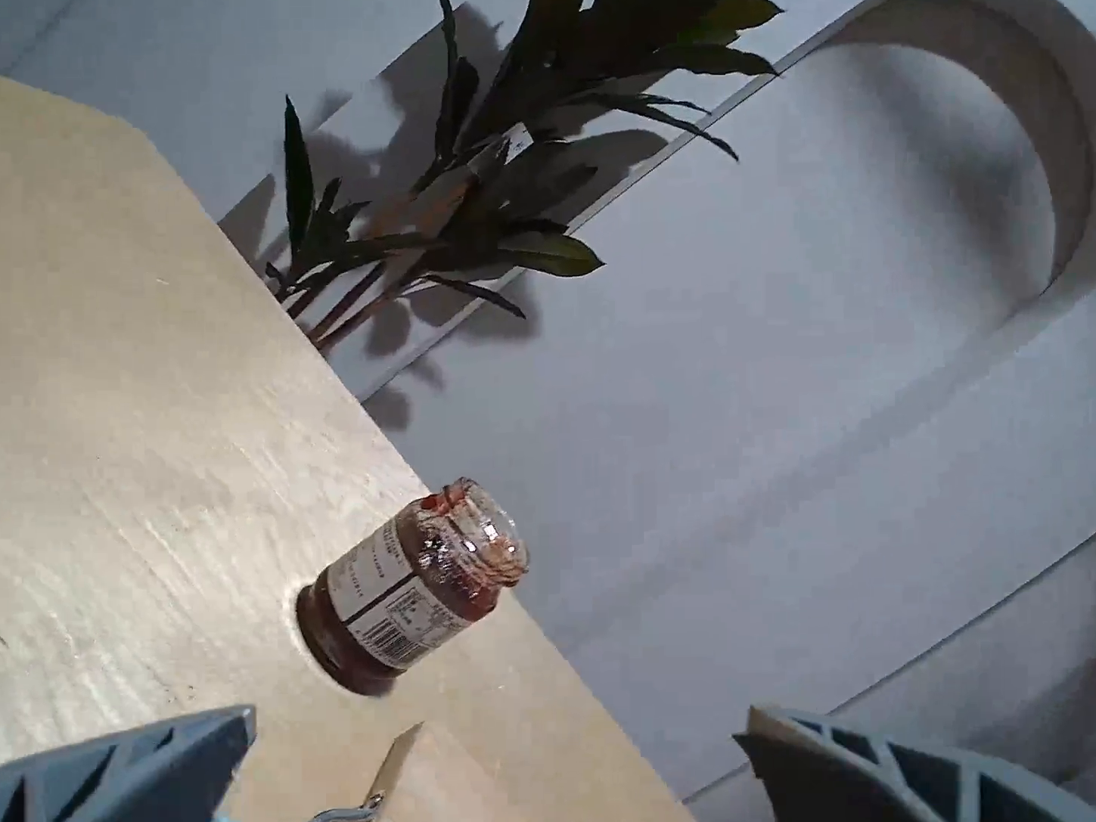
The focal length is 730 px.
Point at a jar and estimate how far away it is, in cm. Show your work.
Position in the image: (427, 575)
Edges: (371, 534), (450, 637)
Apparent size = √((450 - 371)² + (637 - 534)²) = 130 px
Actual size ≈ 5.4 cm
Depth = focal length · actual size / apparent size = 730 · 5.4 / 130 = 30.3 cm
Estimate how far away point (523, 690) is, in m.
0.470
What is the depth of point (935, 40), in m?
1.531
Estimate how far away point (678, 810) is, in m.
0.582
